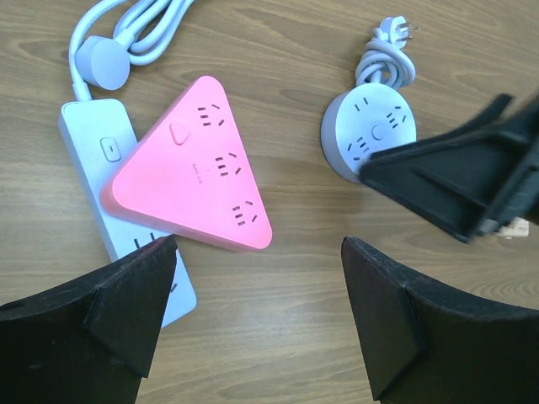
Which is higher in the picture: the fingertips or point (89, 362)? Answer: the fingertips
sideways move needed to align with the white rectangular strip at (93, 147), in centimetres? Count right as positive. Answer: -11.9
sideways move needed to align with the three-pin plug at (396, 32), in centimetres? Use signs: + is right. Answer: +14.4
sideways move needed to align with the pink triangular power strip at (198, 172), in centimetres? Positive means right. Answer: -4.9
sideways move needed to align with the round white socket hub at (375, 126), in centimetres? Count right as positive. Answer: +10.9
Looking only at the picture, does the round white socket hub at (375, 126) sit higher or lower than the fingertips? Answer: higher
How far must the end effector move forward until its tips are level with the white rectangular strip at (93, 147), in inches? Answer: 3.7
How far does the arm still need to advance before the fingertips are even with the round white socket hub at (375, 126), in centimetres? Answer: 18.6
